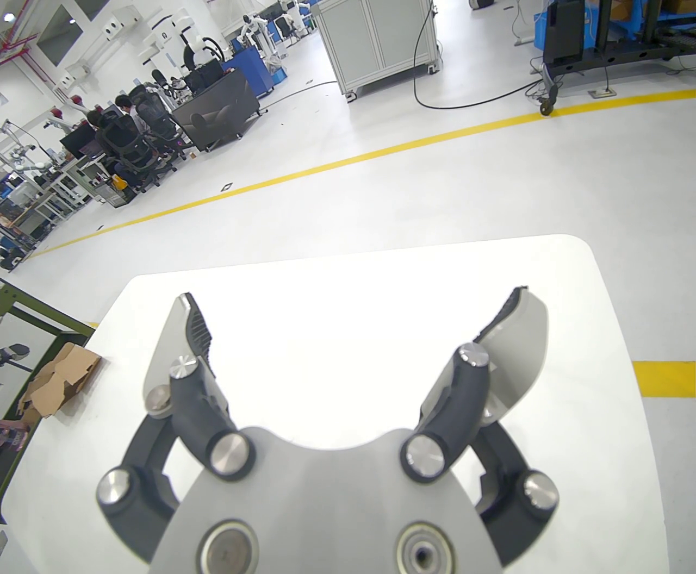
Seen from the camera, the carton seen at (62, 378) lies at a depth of 1.6 ft.
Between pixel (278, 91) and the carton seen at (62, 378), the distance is 14.2 ft.
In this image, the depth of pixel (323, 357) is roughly 1.2 ft.
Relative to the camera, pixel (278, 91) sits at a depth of 12.1 ft.
